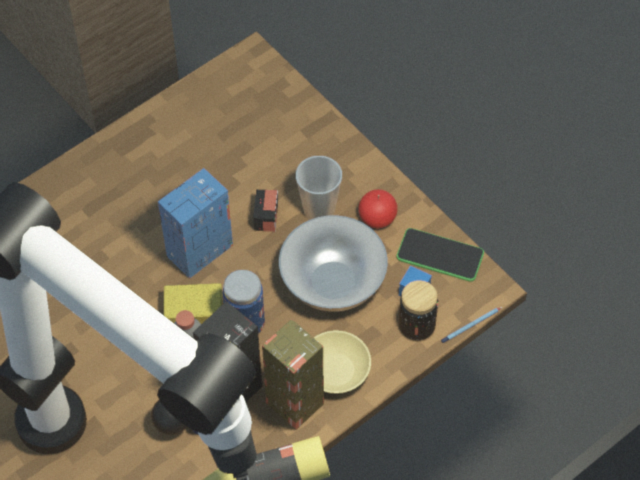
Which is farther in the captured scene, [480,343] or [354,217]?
[480,343]

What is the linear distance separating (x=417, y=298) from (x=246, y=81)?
625mm

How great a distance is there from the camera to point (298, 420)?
266.3 centimetres

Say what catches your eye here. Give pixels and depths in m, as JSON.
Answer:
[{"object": "bowl", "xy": [343, 361], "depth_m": 2.748}, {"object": "box", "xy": [196, 223], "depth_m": 2.724}]

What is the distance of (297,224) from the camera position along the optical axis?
114.16 inches

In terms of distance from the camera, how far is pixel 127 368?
9.015ft

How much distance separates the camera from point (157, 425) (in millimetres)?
2643

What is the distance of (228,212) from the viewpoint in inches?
109.46

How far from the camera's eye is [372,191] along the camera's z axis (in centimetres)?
286.6

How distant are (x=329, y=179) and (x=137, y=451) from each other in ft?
1.954

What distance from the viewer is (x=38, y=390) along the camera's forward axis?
2.486m

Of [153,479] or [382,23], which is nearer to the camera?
[153,479]

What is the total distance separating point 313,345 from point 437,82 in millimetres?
1810

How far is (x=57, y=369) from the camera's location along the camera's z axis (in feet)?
8.225

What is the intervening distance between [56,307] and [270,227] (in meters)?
0.401

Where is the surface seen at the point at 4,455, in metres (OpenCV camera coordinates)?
(-0.520, 0.355, 2.664)

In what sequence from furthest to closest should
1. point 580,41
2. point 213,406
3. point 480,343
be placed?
point 580,41
point 480,343
point 213,406

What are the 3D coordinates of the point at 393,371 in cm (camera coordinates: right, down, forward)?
(12.5, 22.3, 274.2)
